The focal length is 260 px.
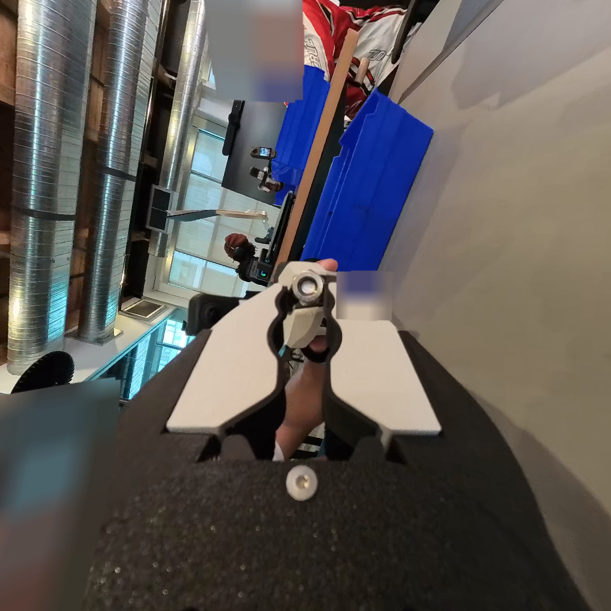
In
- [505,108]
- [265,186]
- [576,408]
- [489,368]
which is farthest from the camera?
[265,186]

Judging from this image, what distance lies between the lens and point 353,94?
114.5 cm

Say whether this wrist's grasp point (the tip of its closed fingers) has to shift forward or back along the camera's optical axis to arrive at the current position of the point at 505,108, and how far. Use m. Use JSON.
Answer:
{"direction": "forward", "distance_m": 0.100}

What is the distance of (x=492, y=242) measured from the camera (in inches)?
8.38

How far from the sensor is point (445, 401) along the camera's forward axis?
0.226 ft

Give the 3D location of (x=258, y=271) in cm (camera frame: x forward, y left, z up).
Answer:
(97.1, 17.9, 12.8)

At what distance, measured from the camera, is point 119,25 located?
7.865ft

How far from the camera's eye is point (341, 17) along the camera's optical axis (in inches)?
39.47

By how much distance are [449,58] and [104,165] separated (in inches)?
137.58

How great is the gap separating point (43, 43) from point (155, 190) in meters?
2.107

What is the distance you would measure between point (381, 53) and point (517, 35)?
3.673 ft

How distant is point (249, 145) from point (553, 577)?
418.0cm

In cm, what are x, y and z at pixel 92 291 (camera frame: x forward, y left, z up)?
(319.1, 264.8, 16.8)

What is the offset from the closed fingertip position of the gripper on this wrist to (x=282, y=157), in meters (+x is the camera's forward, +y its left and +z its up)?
(0.653, 0.072, 0.449)

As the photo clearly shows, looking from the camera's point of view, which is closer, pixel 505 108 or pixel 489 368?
pixel 489 368

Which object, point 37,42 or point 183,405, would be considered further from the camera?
point 37,42

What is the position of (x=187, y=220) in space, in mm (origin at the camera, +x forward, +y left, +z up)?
(1322, 608, 439)

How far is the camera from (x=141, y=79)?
2.665 metres

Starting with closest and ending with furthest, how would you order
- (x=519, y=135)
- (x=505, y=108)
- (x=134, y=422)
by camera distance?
(x=134, y=422)
(x=519, y=135)
(x=505, y=108)

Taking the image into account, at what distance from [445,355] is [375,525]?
214mm

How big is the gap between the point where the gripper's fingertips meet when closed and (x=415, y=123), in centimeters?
35.8

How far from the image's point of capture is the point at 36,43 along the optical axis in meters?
1.841

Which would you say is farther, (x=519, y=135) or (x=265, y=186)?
(x=265, y=186)

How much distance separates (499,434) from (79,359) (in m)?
4.109

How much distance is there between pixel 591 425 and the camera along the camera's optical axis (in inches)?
4.92

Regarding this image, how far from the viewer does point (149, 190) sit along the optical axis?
13.476ft

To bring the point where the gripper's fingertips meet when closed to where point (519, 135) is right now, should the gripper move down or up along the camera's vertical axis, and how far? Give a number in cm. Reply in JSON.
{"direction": "up", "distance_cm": 13.6}
